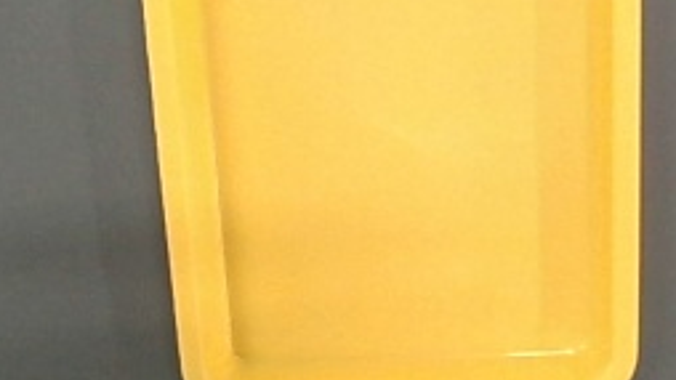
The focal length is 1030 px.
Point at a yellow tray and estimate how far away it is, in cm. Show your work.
Position in the image: (395, 17)
Edges: (158, 133), (637, 114)
Apparent size = √((637 − 158)² + (133 − 114)²) = 479 px
Actual size ≈ 26.3 cm
Depth = focal length × actual size ÷ apparent size = 1030 × 26.3 ÷ 479 = 56.6 cm
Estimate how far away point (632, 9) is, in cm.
55.2
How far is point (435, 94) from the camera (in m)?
0.59
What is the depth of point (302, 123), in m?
0.59
